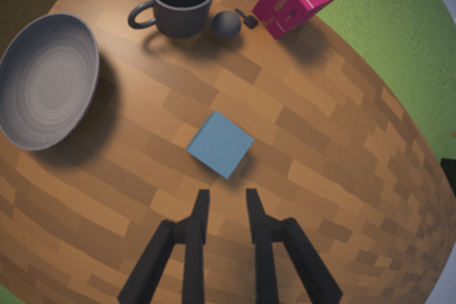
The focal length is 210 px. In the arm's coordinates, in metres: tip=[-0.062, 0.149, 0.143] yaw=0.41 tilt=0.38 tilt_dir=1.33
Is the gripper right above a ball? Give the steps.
Ball: at (226, 24)
Spot straight below the gripper: (200, 165)
Error right in the picture ~ 0.030 m
Error up in the picture ~ 0.187 m
Picture right, in the arm's axes = (cos(yaw), sin(yaw)) = (cos(0.41), sin(0.41)) = (0.917, 0.399)
Picture up, in the arm's axes = (-sin(yaw), cos(yaw)) = (-0.399, 0.917)
Move = error right * picture right + error up * picture up = 0.030 * (0.917, 0.399) + 0.187 * (-0.399, 0.917) = (-0.047, 0.183) m
New position = tip + move = (-0.062, 0.149) + (-0.047, 0.183) = (-0.109, 0.332) m
Length of the move = sqrt((-0.047)**2 + 0.183**2) = 0.189 m
Lined up (within 0.02 m)? 0.189 >= 0.02, so no
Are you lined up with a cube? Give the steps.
Cube: at (219, 144)
Spot straight below the gripper: (200, 165)
Error right in the picture ~ 0.015 m
Error up in the picture ~ 0.030 m
Picture right, in the arm's axes = (cos(yaw), sin(yaw)) = (cos(0.41), sin(0.41)) = (0.917, 0.399)
Picture up, in the arm's axes = (-sin(yaw), cos(yaw)) = (-0.399, 0.917)
Move = error right * picture right + error up * picture up = 0.015 * (0.917, 0.399) + 0.030 * (-0.399, 0.917) = (0.002, 0.033) m
New position = tip + move = (-0.062, 0.149) + (0.002, 0.033) = (-0.060, 0.182) m
Length of the move = sqrt(0.002**2 + 0.033**2) = 0.033 m
Lined up (within 0.02 m)? 0.033 >= 0.02, so no
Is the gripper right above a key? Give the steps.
Key: at (248, 20)
Spot straight below the gripper: (200, 165)
Error right in the picture ~ 0.075 m
Error up in the picture ~ 0.223 m
Picture right, in the arm's axes = (cos(yaw), sin(yaw)) = (cos(0.41), sin(0.41)) = (0.917, 0.399)
Picture up, in the arm's axes = (-sin(yaw), cos(yaw)) = (-0.399, 0.917)
Move = error right * picture right + error up * picture up = 0.075 * (0.917, 0.399) + 0.223 * (-0.399, 0.917) = (-0.020, 0.234) m
New position = tip + move = (-0.062, 0.149) + (-0.020, 0.234) = (-0.082, 0.383) m
Length of the move = sqrt((-0.020)**2 + 0.234**2) = 0.235 m
Lined up (within 0.02 m)? 0.235 >= 0.02, so no
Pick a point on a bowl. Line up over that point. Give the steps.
Bowl: at (46, 81)
Spot straight below the gripper: (200, 165)
Error right in the picture ~ -0.236 m
Error up in the picture ~ 0.130 m
Picture right, in the arm's axes = (cos(yaw), sin(yaw)) = (cos(0.41), sin(0.41)) = (0.917, 0.399)
Picture up, in the arm's axes = (-sin(yaw), cos(yaw)) = (-0.399, 0.917)
Move = error right * picture right + error up * picture up = -0.236 * (0.917, 0.399) + 0.130 * (-0.399, 0.917) = (-0.268, 0.025) m
New position = tip + move = (-0.062, 0.149) + (-0.268, 0.025) = (-0.330, 0.174) m
Length of the move = sqrt((-0.268)**2 + 0.025**2) = 0.269 m
Lined up before moving (within 0.02 m)? 0.269 >= 0.02, so no
